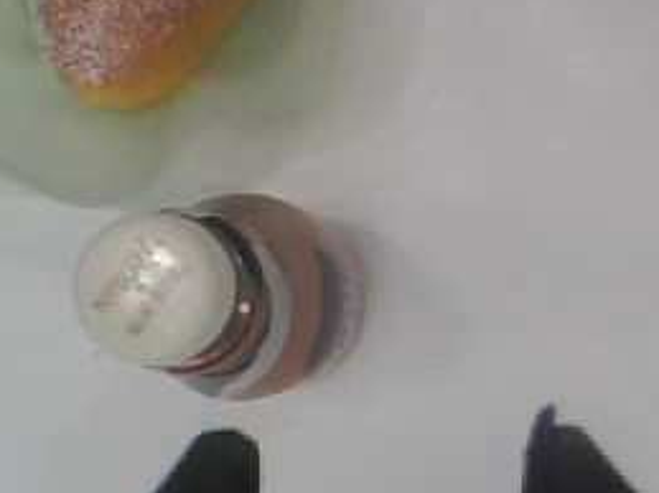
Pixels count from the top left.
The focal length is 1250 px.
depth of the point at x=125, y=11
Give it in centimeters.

37.5 cm.

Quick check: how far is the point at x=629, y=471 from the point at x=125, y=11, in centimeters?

21.3 cm.

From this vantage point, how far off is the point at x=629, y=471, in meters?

0.401 m.

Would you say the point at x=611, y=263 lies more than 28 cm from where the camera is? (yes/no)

Yes.

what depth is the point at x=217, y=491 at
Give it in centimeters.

10.4 cm.

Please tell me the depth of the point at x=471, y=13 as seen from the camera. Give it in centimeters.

41.6 cm.

